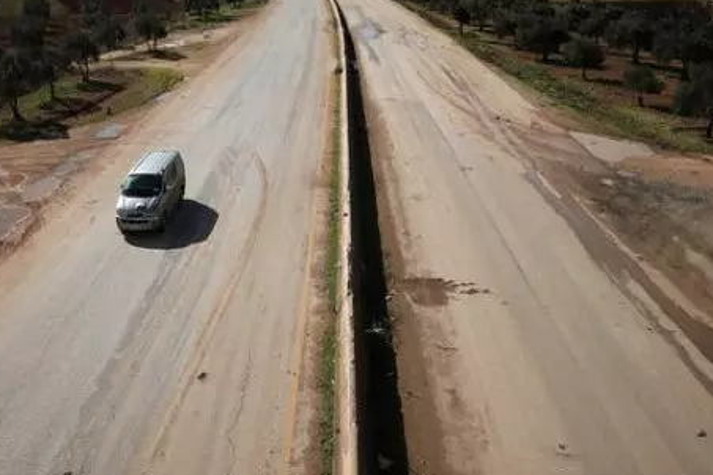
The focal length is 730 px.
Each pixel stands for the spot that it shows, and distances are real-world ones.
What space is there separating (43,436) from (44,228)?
1073 centimetres

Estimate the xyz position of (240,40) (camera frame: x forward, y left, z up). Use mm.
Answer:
(63001, 10354, 17444)

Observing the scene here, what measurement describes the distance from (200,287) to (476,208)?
33.3 ft

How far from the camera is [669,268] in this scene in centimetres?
2064

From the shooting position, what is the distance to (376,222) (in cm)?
2320

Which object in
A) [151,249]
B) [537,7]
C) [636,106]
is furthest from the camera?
[537,7]

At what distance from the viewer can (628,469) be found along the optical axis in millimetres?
12796

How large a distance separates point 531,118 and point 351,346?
24560 millimetres

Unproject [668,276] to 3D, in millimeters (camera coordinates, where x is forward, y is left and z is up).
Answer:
(20170, -8094, -981)

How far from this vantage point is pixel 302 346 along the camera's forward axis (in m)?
15.8

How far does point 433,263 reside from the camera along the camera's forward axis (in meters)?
20.3

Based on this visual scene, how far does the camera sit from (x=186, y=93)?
137ft

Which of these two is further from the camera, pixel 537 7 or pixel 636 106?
pixel 537 7

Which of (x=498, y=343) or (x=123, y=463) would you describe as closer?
(x=123, y=463)

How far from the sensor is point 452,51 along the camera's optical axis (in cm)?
5589

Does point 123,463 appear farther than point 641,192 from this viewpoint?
No

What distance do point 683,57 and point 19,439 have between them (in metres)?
48.1

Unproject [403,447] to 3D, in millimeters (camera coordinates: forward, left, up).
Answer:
(13031, -780, -3660)

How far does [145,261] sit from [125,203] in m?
2.35

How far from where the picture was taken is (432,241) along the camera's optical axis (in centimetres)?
2178

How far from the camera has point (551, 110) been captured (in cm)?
3792

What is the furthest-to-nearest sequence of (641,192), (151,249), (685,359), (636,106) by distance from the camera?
(636,106) > (641,192) > (151,249) > (685,359)

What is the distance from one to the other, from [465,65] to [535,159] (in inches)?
867
